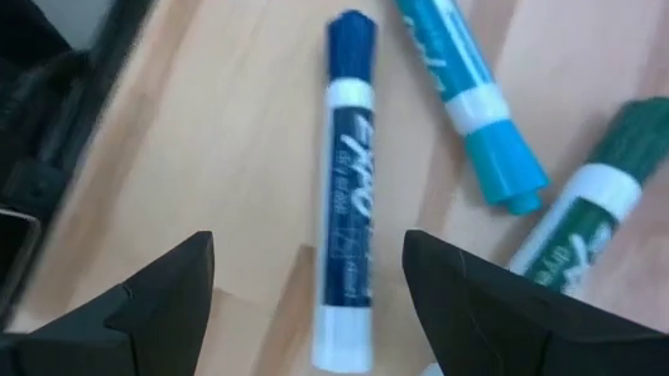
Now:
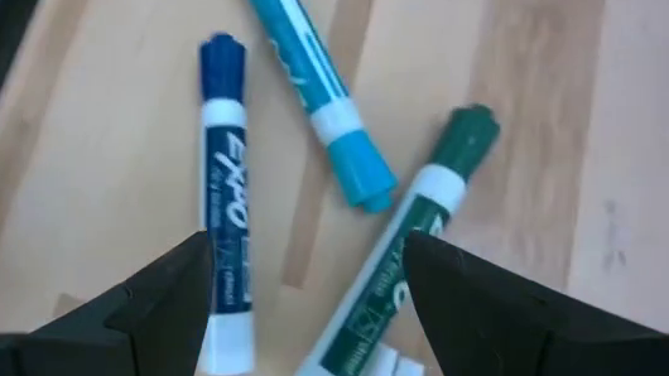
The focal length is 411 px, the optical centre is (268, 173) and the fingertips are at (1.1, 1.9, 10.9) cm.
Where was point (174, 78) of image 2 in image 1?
[296, 58]
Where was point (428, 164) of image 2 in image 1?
[590, 163]
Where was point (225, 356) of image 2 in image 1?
[340, 352]
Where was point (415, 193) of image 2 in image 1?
[574, 195]
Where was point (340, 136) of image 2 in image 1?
[481, 127]
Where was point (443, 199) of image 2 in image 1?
[610, 204]
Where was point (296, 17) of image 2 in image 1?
out of view
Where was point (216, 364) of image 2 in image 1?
[330, 359]
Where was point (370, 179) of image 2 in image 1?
[516, 176]
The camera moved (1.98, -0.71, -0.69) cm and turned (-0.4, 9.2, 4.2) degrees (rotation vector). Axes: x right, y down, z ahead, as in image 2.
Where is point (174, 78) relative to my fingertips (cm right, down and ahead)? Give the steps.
Same point in image 1: (296, 58)
Lens distortion: small
Without the rotation = (296, 58) rotated by (0.4, -9.2, -4.2) degrees = (221, 55)
Parallax in x = 221 - 174 = 47 px
Pixels from centre = 221 - 268 = -47 px
Depth = (focal length · move right - pixels from centre · move ahead) / parallax = (411 · 1.98 - (-47) · (-0.69)) / 47 = (813.78 - 32.43) / 47 = 781.35 / 47 = 16.6 cm
Right of the camera = (x - centre x) · depth / focal length = (174 - 268) · 16.6 / 411 = -3.8 cm
Down from the camera = (y - centre y) · depth / focal length = (78 - 173) · 16.6 / 411 = -3.8 cm
Offset = (right, down, depth) - fingertips = (-3.8, -3.8, 16.6) - (1.1, 1.9, 10.9) = (-4.9, -5.7, 5.7) cm
Between the fingers? no
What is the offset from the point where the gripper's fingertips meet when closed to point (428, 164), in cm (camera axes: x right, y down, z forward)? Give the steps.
Same point in image 1: (590, 163)
Lens distortion: small
Without the rotation = (590, 163) rotated by (0.4, -9.2, -4.2) degrees = (493, 142)
Parallax in x = 493 - 428 = 65 px
Pixels from centre = 493 - 268 = 225 px
Depth = (focal length · move right - pixels from centre · move ahead) / parallax = (411 · 1.98 - 225 · (-0.69)) / 65 = (813.78 - (-155.25)) / 65 = 969.03 / 65 = 14.9 cm
Right of the camera = (x - centre x) · depth / focal length = (428 - 268) · 14.9 / 411 = 5.8 cm
Down from the camera = (y - centre y) · depth / focal length = (164 - 173) · 14.9 / 411 = -0.3 cm
Offset = (right, down, depth) - fingertips = (5.8, -0.3, 14.9) - (1.1, 1.9, 10.9) = (4.7, -2.2, 4.0) cm
Between the fingers? no
